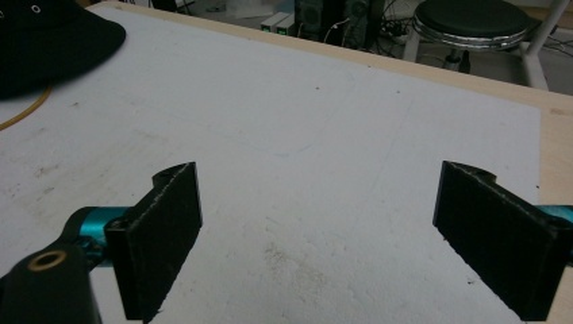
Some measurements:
[INFO] the black hat at (46, 41) camera depth: 40.0 cm
[INFO] sensor-to-pixel (439, 246) distance: 21.4 cm
[INFO] pixel (361, 197)–the black hat at (46, 41) distance: 46.4 cm
